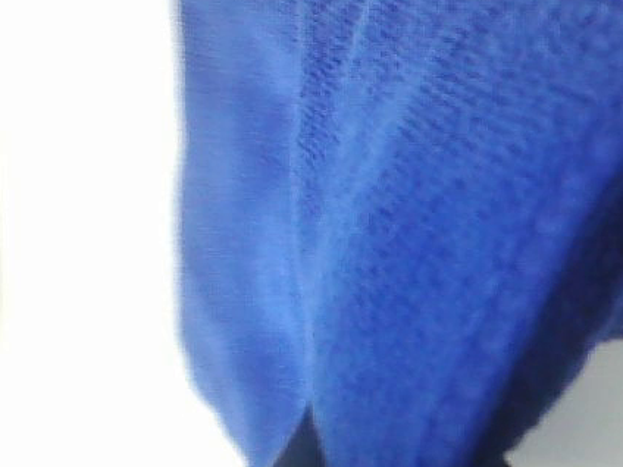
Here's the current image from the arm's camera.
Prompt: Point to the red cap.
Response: I can't see the red cap here.

Prompt: Any cloth in view? (yes/no)
Response: Yes.

